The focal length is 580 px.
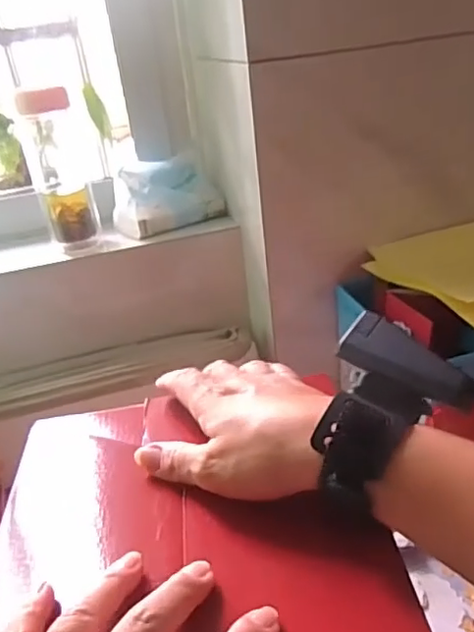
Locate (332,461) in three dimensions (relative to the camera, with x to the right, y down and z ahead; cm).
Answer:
(4.2, 6.6, 25.2)

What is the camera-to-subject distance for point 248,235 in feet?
2.447

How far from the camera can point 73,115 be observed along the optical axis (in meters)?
1.109

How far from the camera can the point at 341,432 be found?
0.255 metres

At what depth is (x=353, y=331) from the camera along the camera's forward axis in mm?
303

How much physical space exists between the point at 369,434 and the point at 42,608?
162mm

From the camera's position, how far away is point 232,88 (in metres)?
0.684

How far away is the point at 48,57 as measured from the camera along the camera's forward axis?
3.602 ft

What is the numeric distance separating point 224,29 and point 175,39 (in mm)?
161

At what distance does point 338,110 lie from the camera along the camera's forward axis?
2.310 feet

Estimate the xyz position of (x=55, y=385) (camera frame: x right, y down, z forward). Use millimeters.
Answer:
(-223, 90, 720)

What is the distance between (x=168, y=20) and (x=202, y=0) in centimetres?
10.0

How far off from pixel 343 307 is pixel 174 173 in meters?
0.287

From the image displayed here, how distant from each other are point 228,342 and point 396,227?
25.0 centimetres

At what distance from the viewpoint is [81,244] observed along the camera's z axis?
0.768m

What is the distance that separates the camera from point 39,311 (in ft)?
3.959

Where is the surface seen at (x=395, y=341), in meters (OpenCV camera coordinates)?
(0.081, 0.015, 0.298)
